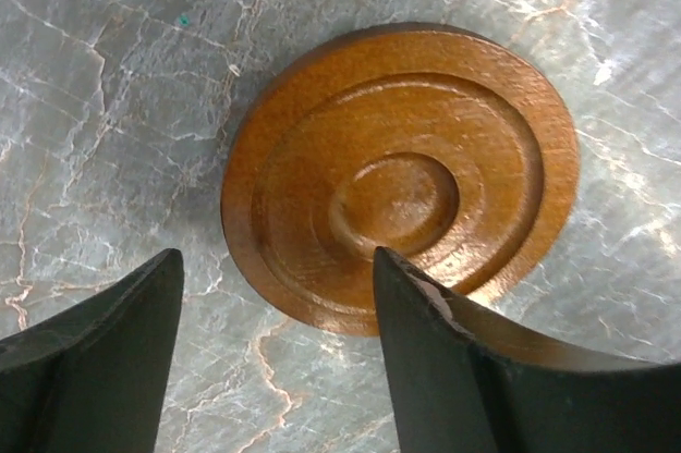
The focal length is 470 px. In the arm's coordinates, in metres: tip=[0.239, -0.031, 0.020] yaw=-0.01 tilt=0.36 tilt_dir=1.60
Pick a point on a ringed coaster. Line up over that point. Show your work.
Ringed coaster: at (404, 151)
Where the gripper would land: (276, 247)
Gap right in the picture ≈ 0.039 m
Gap up in the picture ≈ 0.033 m
Picture right, in the arm's axes = (cos(yaw), sin(yaw)) = (cos(-0.01), sin(-0.01)) = (1.000, -0.010)
Picture up, in the arm's axes = (-sin(yaw), cos(yaw)) = (0.010, 1.000)
Move = gap right × picture right + gap up × picture up = 0.039 × (1.000, -0.010) + 0.033 × (0.010, 1.000) = (0.039, 0.033) m
Target = tip + move = (0.239, -0.031) + (0.039, 0.033) = (0.278, 0.002) m
Length of the move = √(0.039² + 0.033²) = 0.051 m
Lined up already (within 0.02 m)? 0.051 ≥ 0.02, so no
